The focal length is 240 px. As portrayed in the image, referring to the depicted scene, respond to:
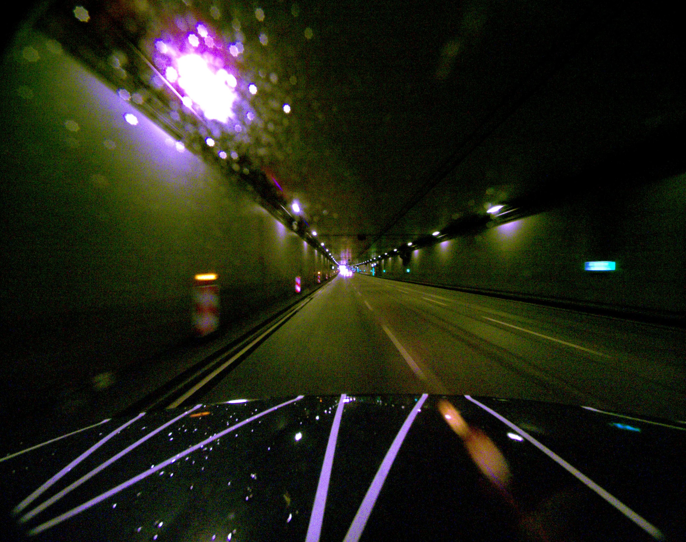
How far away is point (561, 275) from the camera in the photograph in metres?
10.1

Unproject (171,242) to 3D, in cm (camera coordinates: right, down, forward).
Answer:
(-338, -62, 472)

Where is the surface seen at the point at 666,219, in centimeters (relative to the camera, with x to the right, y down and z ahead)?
(913, -153, 682)

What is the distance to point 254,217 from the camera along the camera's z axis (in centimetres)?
914

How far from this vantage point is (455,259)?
19.9 meters

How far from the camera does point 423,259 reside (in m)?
27.7

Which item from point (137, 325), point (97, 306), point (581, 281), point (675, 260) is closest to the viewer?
point (97, 306)

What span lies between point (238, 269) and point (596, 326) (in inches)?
425

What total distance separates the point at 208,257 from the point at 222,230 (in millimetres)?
1071

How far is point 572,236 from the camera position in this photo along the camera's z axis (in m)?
9.63

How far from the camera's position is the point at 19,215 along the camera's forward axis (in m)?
2.51

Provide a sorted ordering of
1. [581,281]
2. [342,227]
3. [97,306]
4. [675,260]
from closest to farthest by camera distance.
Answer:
[97,306] < [675,260] < [581,281] < [342,227]

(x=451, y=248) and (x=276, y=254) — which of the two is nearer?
(x=276, y=254)

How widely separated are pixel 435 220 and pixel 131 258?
15.8 meters

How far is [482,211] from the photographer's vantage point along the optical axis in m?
13.5

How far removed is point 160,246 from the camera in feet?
14.5

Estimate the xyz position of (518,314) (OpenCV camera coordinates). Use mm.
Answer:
(6589, 1516, 9089)

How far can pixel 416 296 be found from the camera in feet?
50.9

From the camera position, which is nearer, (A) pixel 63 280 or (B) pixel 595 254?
(A) pixel 63 280

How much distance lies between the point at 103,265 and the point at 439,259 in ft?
76.7

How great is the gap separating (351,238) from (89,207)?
72.8 feet

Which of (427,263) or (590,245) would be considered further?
(427,263)

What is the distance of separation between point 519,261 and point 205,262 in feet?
46.5
